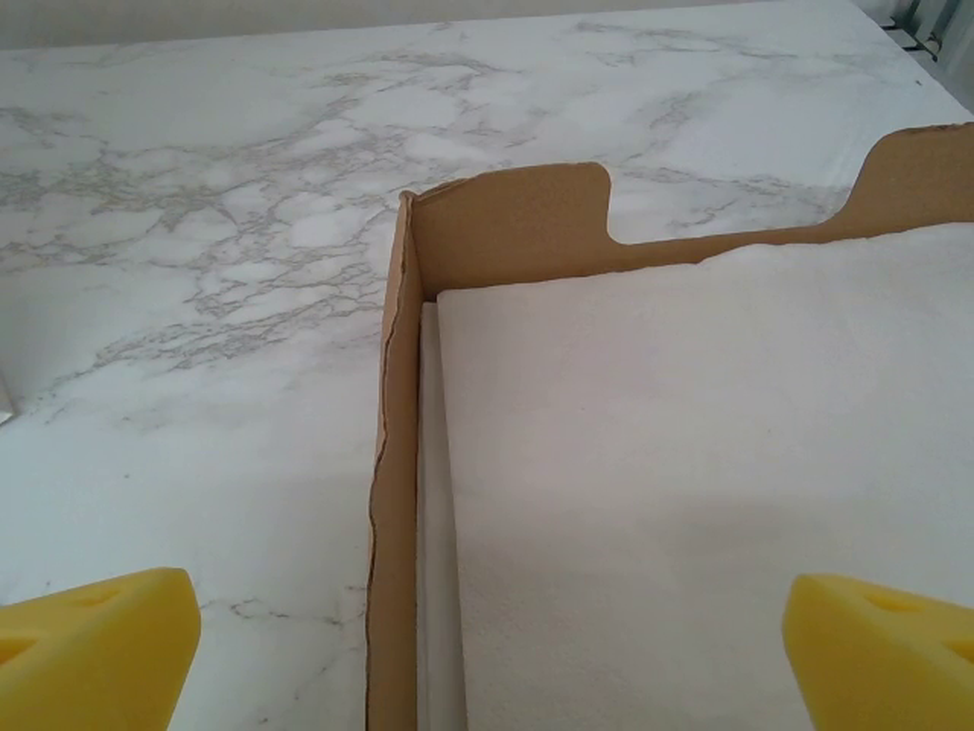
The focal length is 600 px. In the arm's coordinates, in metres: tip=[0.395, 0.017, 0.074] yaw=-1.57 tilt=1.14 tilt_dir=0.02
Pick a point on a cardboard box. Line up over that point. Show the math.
Cardboard box: at (393, 457)
Spot straight below the gripper: (499, 675)
Offset right in the picture ≈ -0.021 m
Offset up in the picture ≈ 0.035 m
Picture right, in the arm's axes = (cos(yaw), sin(yaw)) = (cos(-1.57), sin(-1.57)) = (0.001, -1.000)
Picture up, in the arm's axes = (-sin(yaw), cos(yaw)) = (1.000, 0.001)
Move = offset right · picture right + offset up · picture up = -0.021 · (0.001, -1.000) + 0.035 · (1.000, 0.001) = (0.035, 0.021) m
Target = tip + move = (0.395, 0.017) + (0.035, 0.021) = (0.430, 0.038) m
Length of the move = √(0.035² + 0.021²) = 0.041 m
Lined up before the move (within 0.02 m)? 0.041 ≥ 0.02, so no
